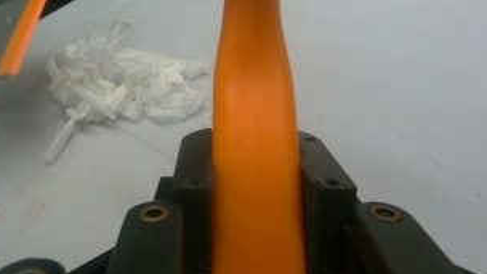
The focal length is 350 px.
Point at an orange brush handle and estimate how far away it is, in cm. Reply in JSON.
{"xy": [258, 253], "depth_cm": 7.8}
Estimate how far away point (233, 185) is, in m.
0.084
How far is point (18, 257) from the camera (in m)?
0.230
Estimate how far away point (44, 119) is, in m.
0.346
